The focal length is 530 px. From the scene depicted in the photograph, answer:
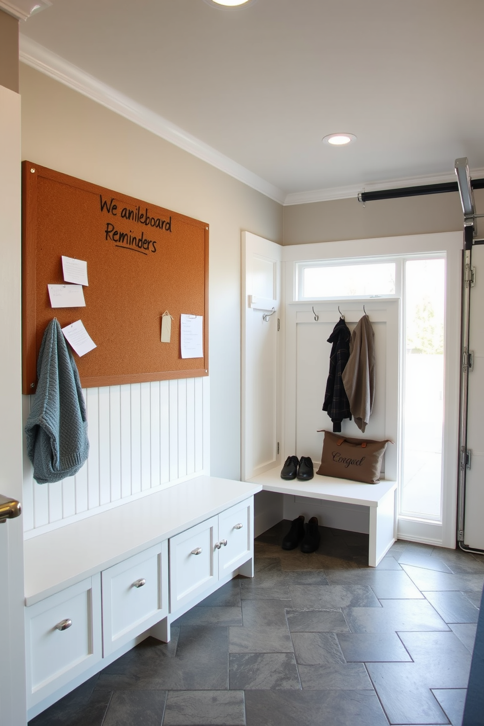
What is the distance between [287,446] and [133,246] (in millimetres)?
2106

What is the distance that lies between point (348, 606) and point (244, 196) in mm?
2552

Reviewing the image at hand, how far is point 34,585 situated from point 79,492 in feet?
1.85

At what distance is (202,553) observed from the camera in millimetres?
2559

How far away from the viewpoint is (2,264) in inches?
63.6

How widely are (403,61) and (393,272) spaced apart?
69.4 inches

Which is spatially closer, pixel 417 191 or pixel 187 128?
pixel 187 128

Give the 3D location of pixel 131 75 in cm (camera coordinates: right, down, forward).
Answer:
(-47, -121, 224)

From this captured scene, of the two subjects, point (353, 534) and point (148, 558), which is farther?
point (353, 534)

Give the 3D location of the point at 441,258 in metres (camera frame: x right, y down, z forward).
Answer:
(1.34, -0.70, 3.57)

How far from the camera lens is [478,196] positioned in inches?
133

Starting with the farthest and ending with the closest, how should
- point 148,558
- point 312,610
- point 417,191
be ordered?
1. point 417,191
2. point 312,610
3. point 148,558

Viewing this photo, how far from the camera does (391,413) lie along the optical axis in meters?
3.65

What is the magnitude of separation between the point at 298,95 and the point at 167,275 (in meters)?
1.06

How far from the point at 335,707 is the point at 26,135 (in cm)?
247

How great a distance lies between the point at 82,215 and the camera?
226 cm

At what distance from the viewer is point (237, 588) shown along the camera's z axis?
2938 mm

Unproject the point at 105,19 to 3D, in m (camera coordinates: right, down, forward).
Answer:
(-0.48, -1.19, 1.84)

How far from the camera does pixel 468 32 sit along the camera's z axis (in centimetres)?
189

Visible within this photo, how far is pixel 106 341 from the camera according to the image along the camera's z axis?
2.40m

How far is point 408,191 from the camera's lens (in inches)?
132

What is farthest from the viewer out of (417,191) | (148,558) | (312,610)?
(417,191)

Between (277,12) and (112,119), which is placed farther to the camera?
(112,119)
